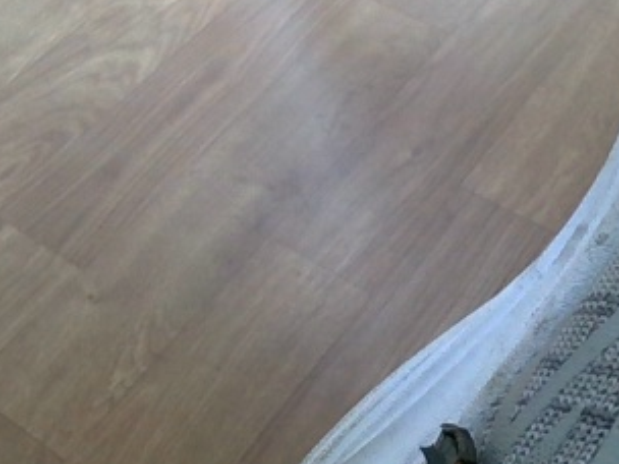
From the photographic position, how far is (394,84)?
0.762 metres

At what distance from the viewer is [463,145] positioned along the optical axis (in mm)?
708

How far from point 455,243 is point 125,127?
12.73 inches

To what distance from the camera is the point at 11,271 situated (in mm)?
685

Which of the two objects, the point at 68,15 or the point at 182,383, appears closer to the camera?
the point at 182,383

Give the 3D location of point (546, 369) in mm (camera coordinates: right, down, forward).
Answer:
(28, 16, 94)

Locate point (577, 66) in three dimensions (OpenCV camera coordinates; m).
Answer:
(0.252, -0.156, 0.749)

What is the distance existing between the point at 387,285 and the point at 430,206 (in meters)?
0.085

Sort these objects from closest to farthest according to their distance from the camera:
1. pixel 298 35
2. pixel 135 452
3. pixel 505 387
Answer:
pixel 505 387 < pixel 135 452 < pixel 298 35

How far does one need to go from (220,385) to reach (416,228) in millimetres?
200

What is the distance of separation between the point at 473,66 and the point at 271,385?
0.369 meters

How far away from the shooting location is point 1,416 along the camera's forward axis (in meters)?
0.610

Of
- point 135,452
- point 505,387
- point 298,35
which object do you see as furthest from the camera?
point 298,35

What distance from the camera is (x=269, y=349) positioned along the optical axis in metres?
0.608

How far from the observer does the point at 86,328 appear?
0.641m

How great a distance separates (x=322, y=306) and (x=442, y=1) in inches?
14.68

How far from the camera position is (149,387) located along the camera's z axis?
603 mm

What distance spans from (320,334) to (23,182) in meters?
0.312

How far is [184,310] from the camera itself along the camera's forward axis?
639 mm

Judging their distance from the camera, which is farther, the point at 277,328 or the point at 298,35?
the point at 298,35

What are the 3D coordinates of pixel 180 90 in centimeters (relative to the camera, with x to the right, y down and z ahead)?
(-11.8, -13.1, 78.8)

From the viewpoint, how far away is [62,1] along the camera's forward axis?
2.915 feet

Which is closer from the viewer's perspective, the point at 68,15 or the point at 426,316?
the point at 426,316
